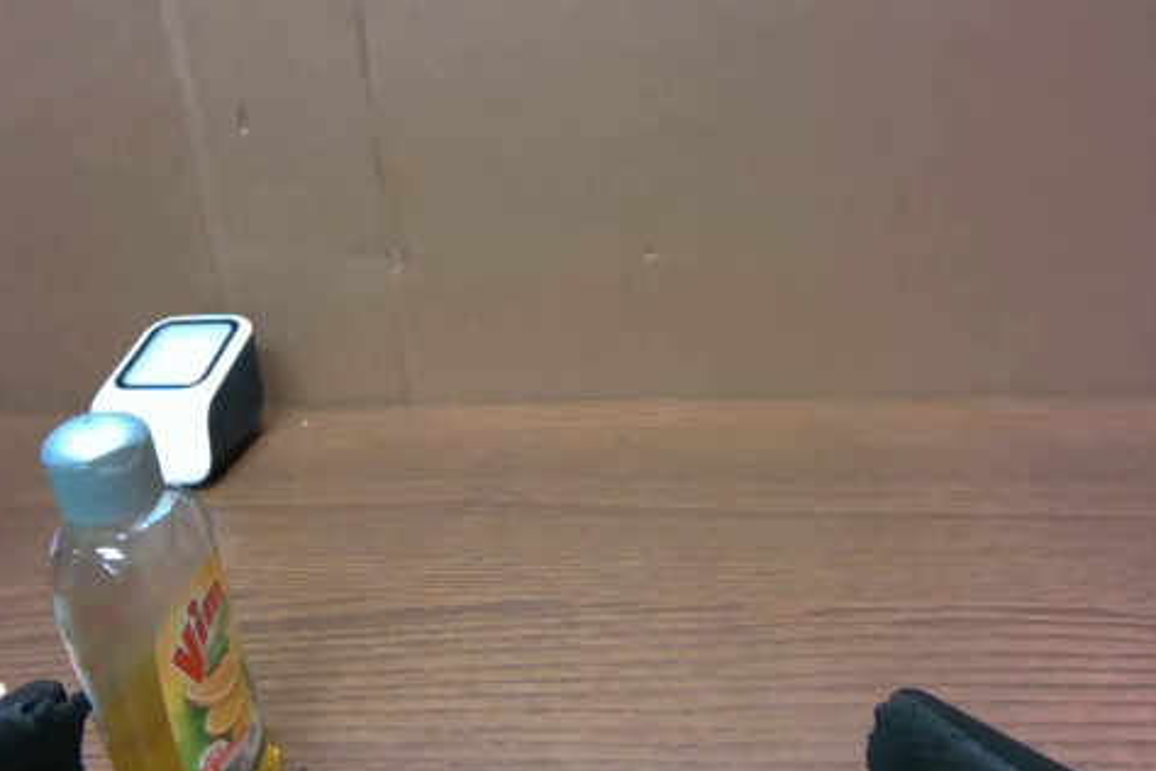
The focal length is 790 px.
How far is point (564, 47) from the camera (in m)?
0.523
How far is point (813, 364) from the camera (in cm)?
58.8
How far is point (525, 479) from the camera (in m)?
0.525
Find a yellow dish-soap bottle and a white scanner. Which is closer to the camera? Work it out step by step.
Yellow dish-soap bottle: pixel (164, 659), depth ≈ 25.3 cm
White scanner: pixel (179, 391), depth ≈ 53.6 cm
Comparison: 25.3 < 53.6
Closer: yellow dish-soap bottle
